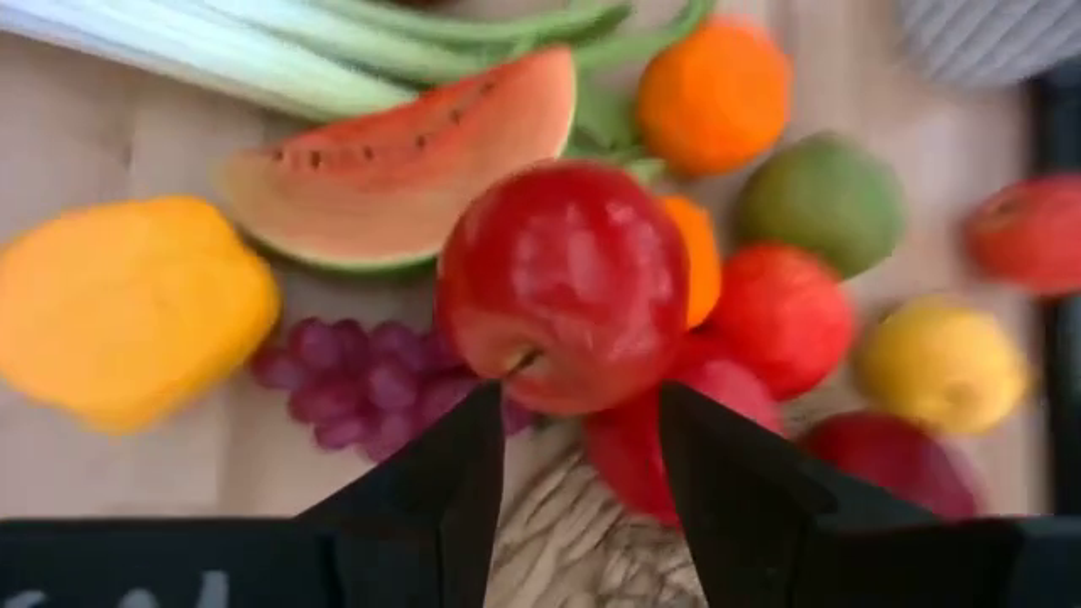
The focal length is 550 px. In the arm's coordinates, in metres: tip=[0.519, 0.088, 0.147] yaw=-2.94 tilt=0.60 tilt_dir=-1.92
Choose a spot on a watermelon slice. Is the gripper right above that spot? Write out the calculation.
Watermelon slice: pixel (350, 196)
Going straight down, the gripper lands at: (449, 392)
Error right in the image ≈ -0.047 m
Error up in the image ≈ 0.072 m
Image right, in the arm's axes = (cos(yaw), sin(yaw)) = (cos(-2.94), sin(-2.94)) = (-0.980, -0.200)
Image up, in the arm's axes = (-sin(yaw), cos(yaw)) = (0.200, -0.980)
Move = error right × image right + error up × image up = -0.047 × (-0.980, -0.200) + 0.072 × (0.200, -0.980) = (0.060, -0.061) m
Target = tip + move = (0.519, 0.088) + (0.060, -0.061) = (0.579, 0.027) m
Length of the move = √(0.060² + (-0.061)²) = 0.086 m
Lined up (within 0.02 m)? 0.086 ≥ 0.02, so no
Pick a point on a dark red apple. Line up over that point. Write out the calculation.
Dark red apple: pixel (872, 445)
Going straight down, the gripper lands at: (449, 392)
Error right in the image ≈ 0.189 m
Error up in the image ≈ -0.023 m
Image right, in the arm's axes = (cos(yaw), sin(yaw)) = (cos(-2.94), sin(-2.94)) = (-0.980, -0.200)
Image up, in the arm's axes = (-sin(yaw), cos(yaw)) = (0.200, -0.980)
Move = error right × image right + error up × image up = 0.189 × (-0.980, -0.200) + (-0.023) × (0.200, -0.980) = (-0.190, -0.015) m
Target = tip + move = (0.519, 0.088) + (-0.190, -0.015) = (0.329, 0.073) m
Length of the move = √((-0.190)² + (-0.015)²) = 0.191 m
Lined up to begin with (within 0.02 m)? 0.191 ≥ 0.02, so no
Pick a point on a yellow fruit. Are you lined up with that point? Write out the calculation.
Yellow fruit: pixel (939, 362)
Going straight down, the gripper lands at: (449, 392)
Error right in the image ≈ 0.255 m
Error up in the image ≈ 0.016 m
Image right, in the arm's axes = (cos(yaw), sin(yaw)) = (cos(-2.94), sin(-2.94)) = (-0.980, -0.200)
Image up, in the arm's axes = (-sin(yaw), cos(yaw)) = (0.200, -0.980)
Move = error right × image right + error up × image up = 0.255 × (-0.980, -0.200) + 0.016 × (0.200, -0.980) = (-0.247, -0.067) m
Target = tip + move = (0.519, 0.088) + (-0.247, -0.067) = (0.272, 0.021) m
Length of the move = √((-0.247)² + (-0.067)²) = 0.256 m
Lined up (within 0.02 m)? 0.256 ≥ 0.02, so no
